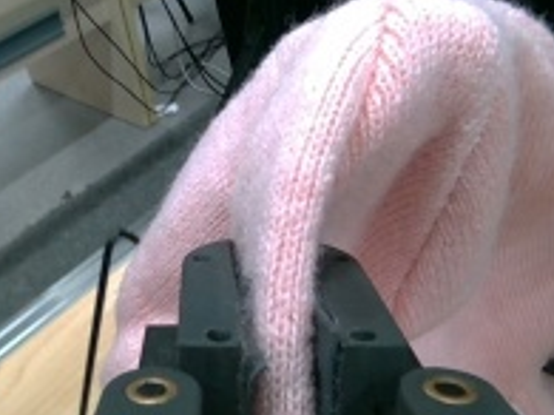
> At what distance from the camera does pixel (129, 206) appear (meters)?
1.44 m
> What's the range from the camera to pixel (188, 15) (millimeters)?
2184 mm
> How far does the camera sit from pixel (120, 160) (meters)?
1.58 m
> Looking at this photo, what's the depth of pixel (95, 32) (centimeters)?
157 cm
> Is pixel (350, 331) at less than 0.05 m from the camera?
No
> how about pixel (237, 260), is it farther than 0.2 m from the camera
No
